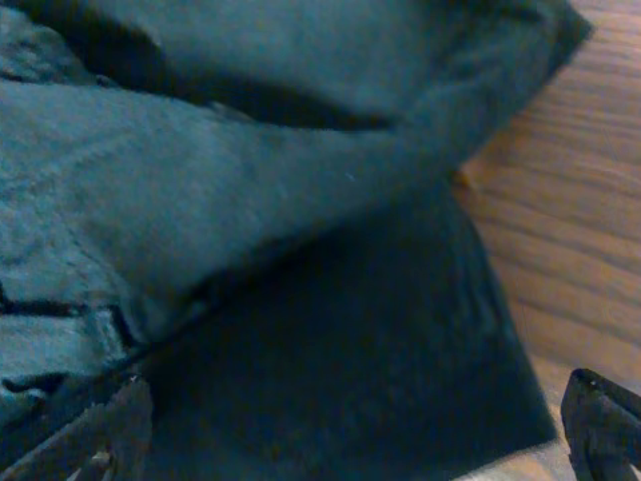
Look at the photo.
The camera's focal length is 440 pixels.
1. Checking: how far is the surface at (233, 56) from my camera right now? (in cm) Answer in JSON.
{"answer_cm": 16.2}
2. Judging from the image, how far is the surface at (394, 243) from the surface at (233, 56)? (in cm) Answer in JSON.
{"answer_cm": 9.2}
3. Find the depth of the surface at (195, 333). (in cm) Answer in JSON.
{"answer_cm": 14.5}
